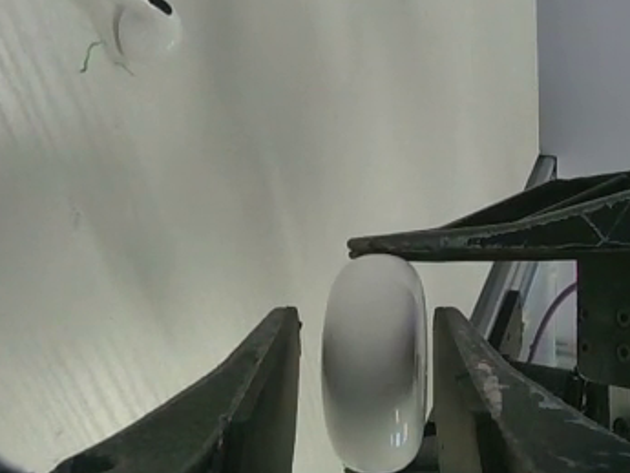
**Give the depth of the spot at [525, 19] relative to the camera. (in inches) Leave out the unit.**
22.8

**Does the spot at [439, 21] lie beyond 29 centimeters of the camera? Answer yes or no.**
yes

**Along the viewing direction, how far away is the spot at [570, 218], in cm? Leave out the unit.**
15.7

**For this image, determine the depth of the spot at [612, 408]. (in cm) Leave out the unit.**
20.0

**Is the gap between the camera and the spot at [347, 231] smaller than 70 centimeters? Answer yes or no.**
yes

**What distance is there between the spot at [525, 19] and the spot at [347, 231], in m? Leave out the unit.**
0.358

